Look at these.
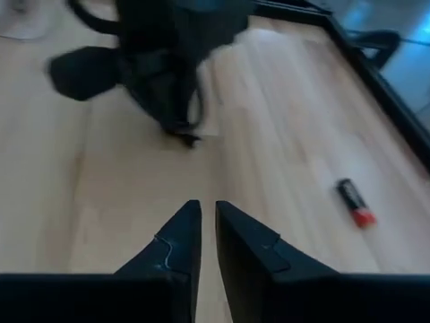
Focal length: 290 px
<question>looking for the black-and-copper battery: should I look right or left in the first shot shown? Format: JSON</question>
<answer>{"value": "right"}</answer>
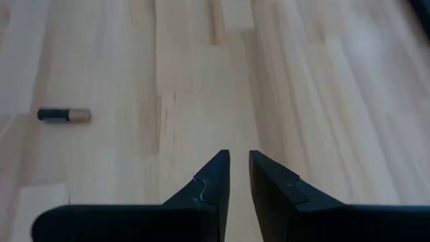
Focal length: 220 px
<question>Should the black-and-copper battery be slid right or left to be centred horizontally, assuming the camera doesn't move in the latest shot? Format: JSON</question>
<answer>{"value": "right"}</answer>
